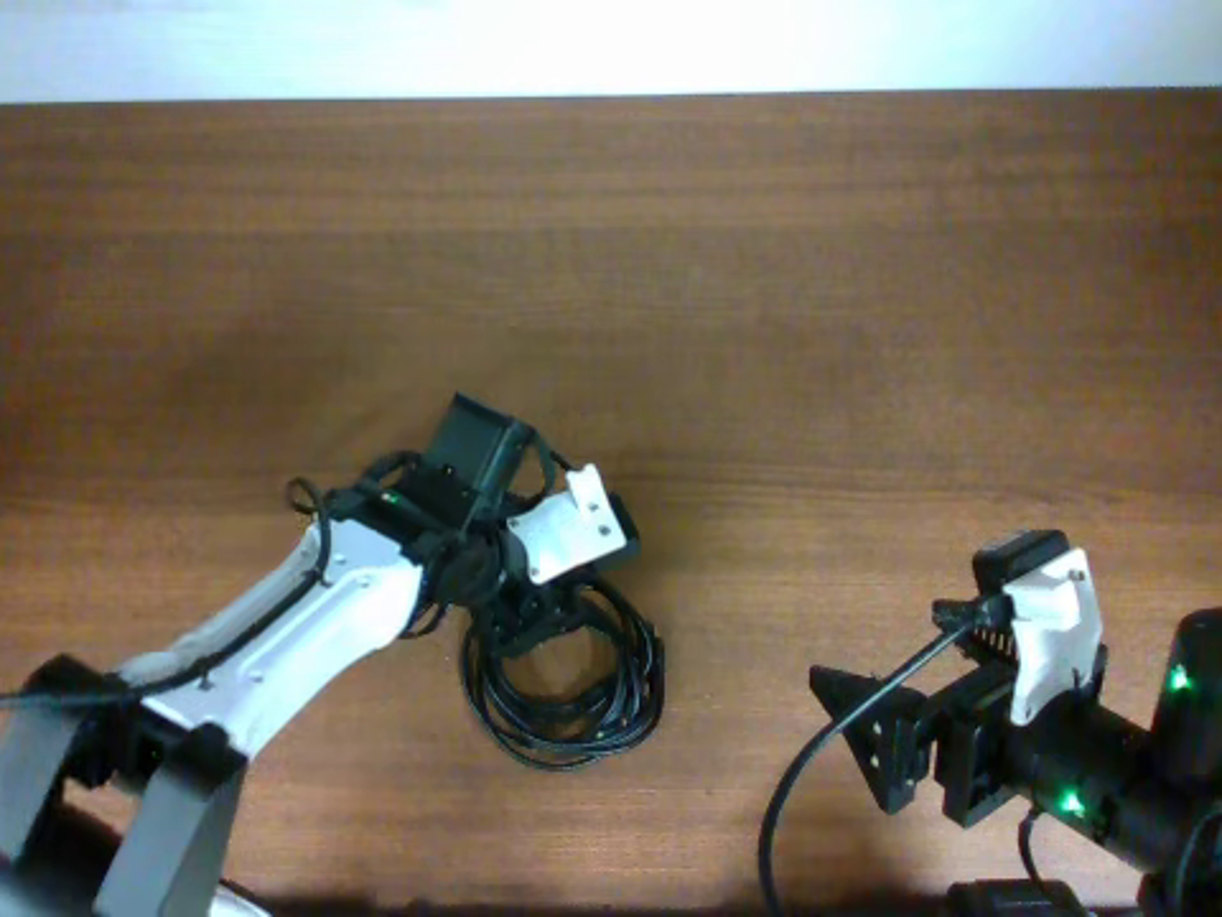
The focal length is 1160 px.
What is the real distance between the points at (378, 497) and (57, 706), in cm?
22.5
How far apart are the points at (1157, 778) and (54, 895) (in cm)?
45.7
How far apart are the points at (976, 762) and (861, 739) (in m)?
0.064
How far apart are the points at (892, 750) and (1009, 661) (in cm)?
13.2
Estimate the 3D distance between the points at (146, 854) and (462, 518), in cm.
28.9
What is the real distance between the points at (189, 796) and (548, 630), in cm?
37.6
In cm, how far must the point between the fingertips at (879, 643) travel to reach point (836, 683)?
5.8
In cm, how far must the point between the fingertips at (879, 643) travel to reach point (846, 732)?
6.4
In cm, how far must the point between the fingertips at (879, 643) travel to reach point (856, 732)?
6.5
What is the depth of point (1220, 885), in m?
0.460
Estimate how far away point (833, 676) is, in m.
0.596
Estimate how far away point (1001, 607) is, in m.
0.623
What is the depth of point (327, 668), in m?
0.548
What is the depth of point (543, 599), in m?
0.766
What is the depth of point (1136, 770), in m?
0.511
